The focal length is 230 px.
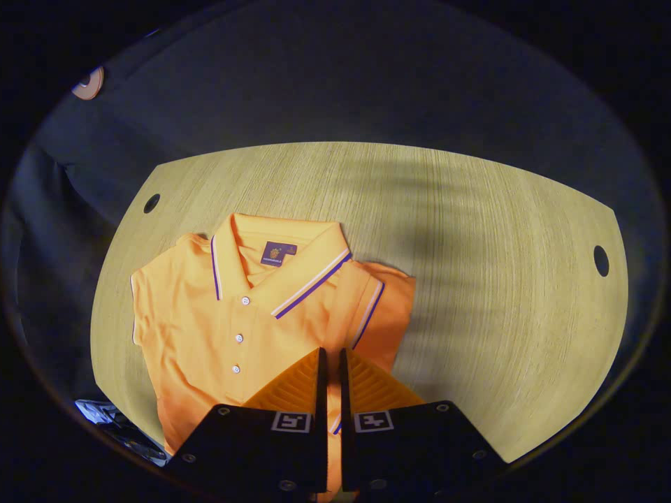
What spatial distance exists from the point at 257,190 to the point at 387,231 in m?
0.19

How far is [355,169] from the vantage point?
0.28 m

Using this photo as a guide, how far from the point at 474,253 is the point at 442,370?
14.2 centimetres

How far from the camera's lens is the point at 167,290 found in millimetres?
254

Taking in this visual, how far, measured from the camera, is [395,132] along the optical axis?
0.26 metres

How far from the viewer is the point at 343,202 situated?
0.26 m

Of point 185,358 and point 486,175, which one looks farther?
point 486,175

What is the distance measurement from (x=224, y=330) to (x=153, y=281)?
178 millimetres

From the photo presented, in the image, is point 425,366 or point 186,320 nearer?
point 425,366

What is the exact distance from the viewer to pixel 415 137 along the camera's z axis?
264 millimetres

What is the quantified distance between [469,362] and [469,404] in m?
0.06

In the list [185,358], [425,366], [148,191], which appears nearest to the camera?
[425,366]

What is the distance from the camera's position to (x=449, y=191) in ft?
0.81

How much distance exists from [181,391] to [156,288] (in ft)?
0.59

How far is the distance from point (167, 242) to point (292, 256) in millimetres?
234

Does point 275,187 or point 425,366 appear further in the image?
point 275,187

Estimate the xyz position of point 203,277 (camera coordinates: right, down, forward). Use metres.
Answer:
(-0.164, 0.036, 0.242)

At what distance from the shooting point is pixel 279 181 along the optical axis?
0.968ft

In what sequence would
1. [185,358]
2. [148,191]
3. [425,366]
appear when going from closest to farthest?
[425,366] < [185,358] < [148,191]

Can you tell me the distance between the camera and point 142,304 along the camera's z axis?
25.4 centimetres

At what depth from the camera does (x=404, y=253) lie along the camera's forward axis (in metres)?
0.23

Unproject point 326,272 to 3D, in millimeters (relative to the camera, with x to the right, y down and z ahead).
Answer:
(-8, 23, 218)

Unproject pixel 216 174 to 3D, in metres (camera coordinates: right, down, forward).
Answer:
(-0.207, -0.155, 0.332)
